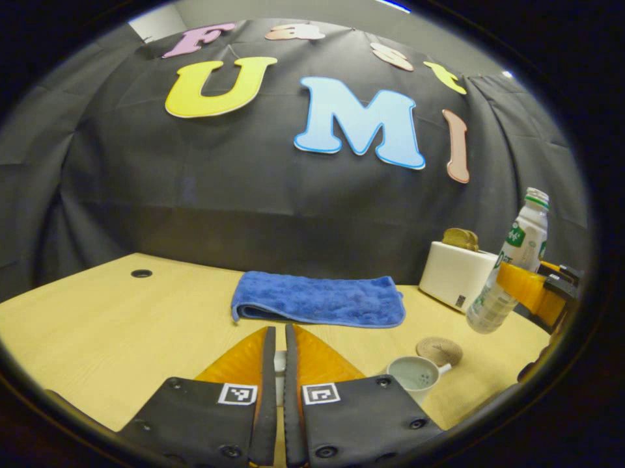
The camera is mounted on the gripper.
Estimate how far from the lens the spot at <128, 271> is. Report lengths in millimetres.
403 millimetres.
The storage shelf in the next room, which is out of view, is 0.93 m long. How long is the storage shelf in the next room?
0.93 m
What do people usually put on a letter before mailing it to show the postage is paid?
A postage stamp
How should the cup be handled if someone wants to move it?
Keep it upright and move it slowly by its handle or body, in case there is liquid inside.
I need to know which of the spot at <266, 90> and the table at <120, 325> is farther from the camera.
The spot at <266, 90>.
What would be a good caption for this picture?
Robot grippers at work over a tabletop with a toaster, towel, cup and bottle.
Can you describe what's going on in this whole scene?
A fisheye view shows a gripper with black and orange fingers over a light wooden table, with a folded blue towel, a white toaster holding bread, a cup and a round coaster on it. On the right, another orange gripper is holding a plastic bottle. Behind the table hangs a dark cloth decorated with large colorful letters.
